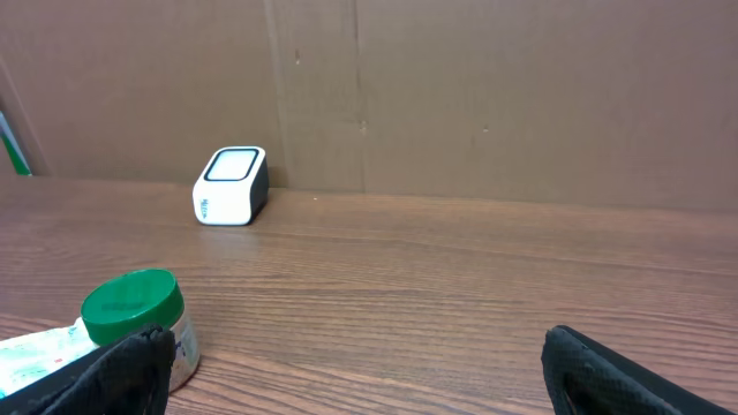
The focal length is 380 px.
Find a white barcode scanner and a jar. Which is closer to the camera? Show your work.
White barcode scanner: pixel (232, 186), depth ≈ 54.9 cm
Jar: pixel (136, 300), depth ≈ 27.8 cm
Depths: 27.8 < 54.9
Closer to the camera: jar
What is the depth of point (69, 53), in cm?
71.7
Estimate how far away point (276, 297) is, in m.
0.406
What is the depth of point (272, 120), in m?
0.651
